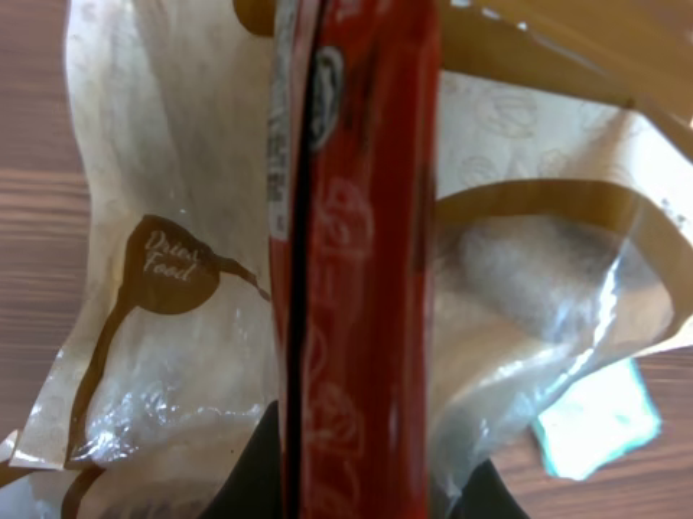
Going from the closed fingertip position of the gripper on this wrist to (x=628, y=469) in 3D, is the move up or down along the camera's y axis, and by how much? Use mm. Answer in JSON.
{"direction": "down", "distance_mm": 112}

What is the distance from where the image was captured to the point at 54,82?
0.233 meters

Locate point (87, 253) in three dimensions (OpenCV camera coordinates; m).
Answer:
(-0.138, -0.003, 0.252)

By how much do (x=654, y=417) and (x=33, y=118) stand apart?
0.398 metres

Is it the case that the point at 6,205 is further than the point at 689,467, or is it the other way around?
the point at 689,467

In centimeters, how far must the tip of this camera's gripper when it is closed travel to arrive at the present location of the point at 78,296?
21.8

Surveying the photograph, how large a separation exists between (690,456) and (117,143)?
417 mm

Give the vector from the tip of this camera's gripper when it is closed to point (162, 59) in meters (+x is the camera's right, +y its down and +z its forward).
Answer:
(-0.092, -0.133, 0.138)

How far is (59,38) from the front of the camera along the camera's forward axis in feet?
0.750

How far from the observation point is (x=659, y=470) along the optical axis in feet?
1.053

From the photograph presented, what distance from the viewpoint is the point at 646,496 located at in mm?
325

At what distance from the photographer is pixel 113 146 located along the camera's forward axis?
240 millimetres

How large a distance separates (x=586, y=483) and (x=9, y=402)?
36.7 cm

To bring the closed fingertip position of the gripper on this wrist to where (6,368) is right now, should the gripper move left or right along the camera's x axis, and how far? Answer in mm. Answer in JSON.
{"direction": "left", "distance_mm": 189}

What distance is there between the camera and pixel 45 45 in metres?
0.229

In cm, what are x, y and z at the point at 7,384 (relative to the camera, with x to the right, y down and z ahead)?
(-18.9, 7.0, 26.3)

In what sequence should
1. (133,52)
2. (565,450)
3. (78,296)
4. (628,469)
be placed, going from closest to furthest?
(133,52)
(78,296)
(565,450)
(628,469)

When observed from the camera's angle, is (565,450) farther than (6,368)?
Yes

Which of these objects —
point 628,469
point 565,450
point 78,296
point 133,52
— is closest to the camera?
point 133,52

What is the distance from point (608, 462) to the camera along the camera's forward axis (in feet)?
1.033

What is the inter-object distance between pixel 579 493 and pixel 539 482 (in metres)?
0.033

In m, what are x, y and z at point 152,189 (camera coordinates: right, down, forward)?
(-0.101, -0.037, 0.246)

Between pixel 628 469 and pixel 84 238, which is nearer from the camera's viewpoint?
pixel 84 238

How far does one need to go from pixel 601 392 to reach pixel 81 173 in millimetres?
321

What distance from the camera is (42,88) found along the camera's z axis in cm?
23.3

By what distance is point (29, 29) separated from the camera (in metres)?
0.227

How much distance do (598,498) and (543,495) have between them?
0.137 feet
